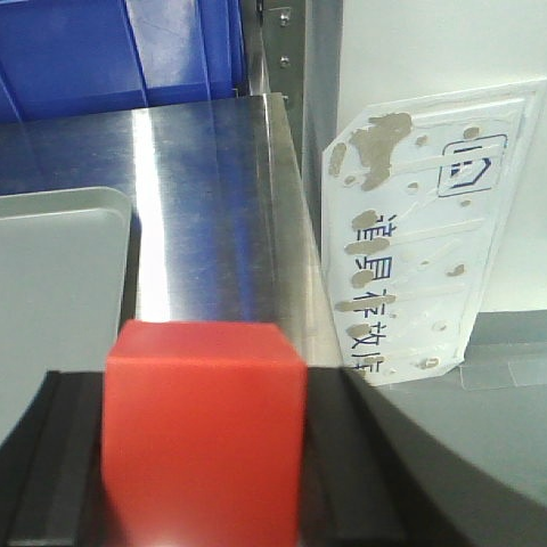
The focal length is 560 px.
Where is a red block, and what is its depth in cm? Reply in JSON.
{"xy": [204, 416], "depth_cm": 9.3}
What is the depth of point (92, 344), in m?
0.35
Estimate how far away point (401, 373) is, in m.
1.13
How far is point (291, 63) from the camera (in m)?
0.66
